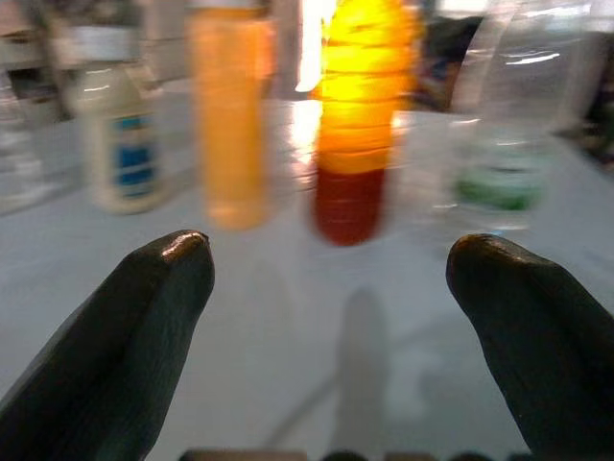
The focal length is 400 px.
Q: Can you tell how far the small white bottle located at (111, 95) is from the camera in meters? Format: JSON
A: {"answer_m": 0.307}
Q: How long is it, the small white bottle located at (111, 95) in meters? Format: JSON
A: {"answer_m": 0.147}
